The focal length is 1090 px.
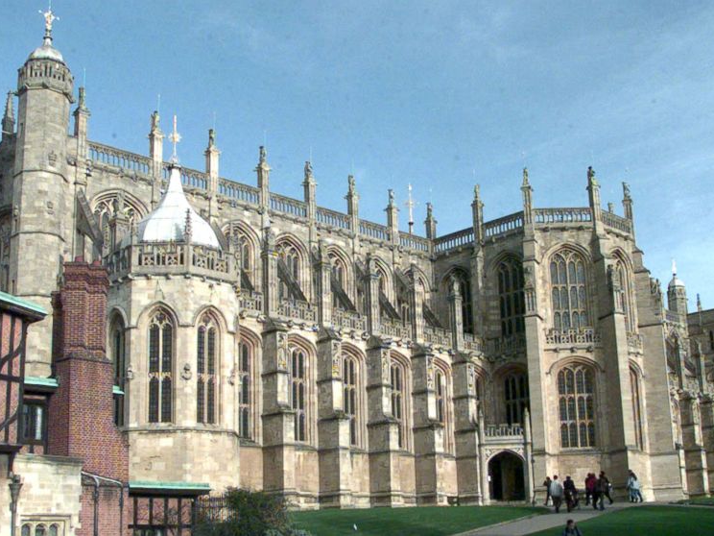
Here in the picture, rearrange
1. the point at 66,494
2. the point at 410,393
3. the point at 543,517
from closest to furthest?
the point at 66,494 → the point at 543,517 → the point at 410,393

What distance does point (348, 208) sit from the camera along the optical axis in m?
60.0

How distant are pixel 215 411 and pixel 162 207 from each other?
850 centimetres

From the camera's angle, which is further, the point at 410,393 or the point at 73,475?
the point at 410,393

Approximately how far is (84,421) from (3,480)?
2.99 meters

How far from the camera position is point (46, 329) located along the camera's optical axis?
4191 centimetres

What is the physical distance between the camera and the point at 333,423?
49225 millimetres

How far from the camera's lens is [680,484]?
183 ft

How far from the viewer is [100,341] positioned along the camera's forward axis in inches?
1150

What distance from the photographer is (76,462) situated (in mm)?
26771

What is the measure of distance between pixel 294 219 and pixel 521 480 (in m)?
18.5

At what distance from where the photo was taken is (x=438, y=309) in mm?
64101

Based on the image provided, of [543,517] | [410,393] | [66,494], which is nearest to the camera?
[66,494]

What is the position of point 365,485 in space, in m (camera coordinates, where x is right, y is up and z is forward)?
(0.39, -10.38, 52.03)

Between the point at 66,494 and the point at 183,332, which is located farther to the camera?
the point at 183,332

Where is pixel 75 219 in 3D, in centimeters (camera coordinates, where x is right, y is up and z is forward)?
(-1177, 203, 4563)

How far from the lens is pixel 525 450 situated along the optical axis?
55736mm

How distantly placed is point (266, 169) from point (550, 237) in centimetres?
1625

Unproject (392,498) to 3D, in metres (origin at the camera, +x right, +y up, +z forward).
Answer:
(1.64, -10.75, 50.96)

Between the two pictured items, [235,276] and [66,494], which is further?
[235,276]

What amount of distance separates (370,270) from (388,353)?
441cm

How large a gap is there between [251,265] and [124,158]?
8.33 meters

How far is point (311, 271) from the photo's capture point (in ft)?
185
